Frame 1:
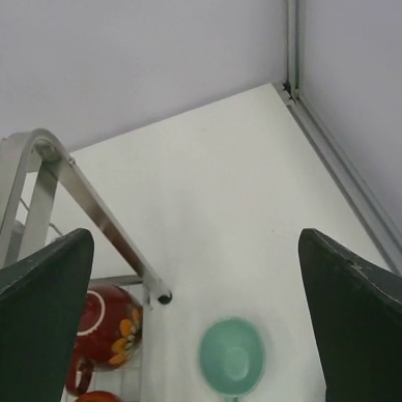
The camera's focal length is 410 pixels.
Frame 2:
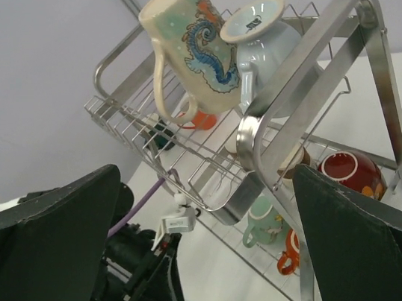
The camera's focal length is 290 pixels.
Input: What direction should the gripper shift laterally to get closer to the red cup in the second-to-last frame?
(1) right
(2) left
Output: (2)
